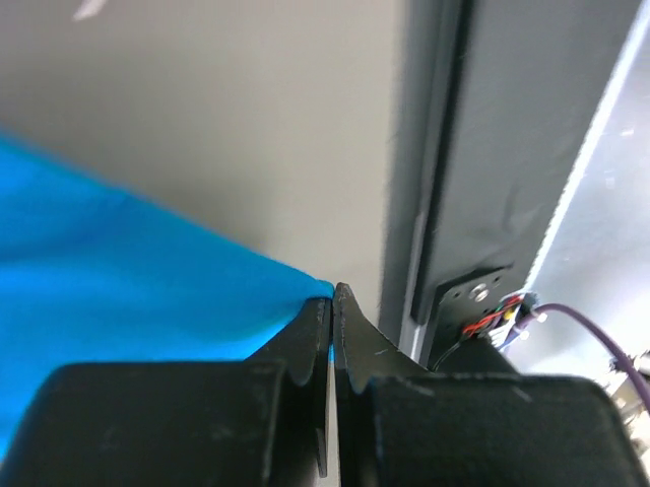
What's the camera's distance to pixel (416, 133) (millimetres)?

217mm, roughly.

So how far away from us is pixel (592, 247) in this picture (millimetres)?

It's about 391mm away.

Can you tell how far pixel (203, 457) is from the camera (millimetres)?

Roughly 30mm.

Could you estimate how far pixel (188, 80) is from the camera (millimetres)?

It's 153mm away.

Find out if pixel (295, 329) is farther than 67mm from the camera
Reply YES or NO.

YES.

